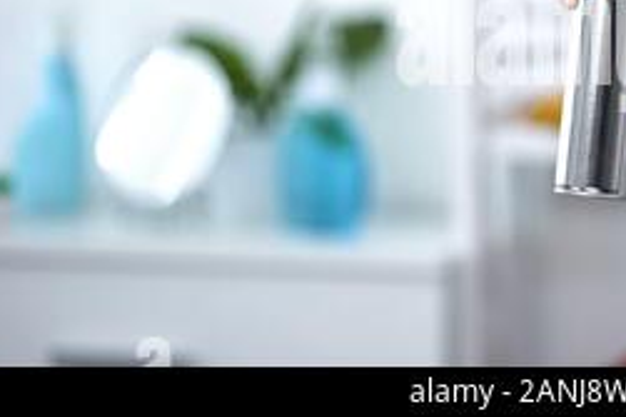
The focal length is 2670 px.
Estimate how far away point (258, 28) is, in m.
4.246
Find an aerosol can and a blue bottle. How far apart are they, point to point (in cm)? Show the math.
Aerosol can: at (607, 33), depth: about 200.3 cm
Blue bottle: at (51, 146), depth: about 403.8 cm
Gap across the image: about 79.6 cm
Depth gap = 403.8 - 200.3 = 203.5 cm
Distance = sqrt(gap across the image^2 + depth gap^2) = sqrt(79.6^2 + 203.5^2) = 218.5 cm
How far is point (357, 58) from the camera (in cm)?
409.5
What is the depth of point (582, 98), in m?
1.986
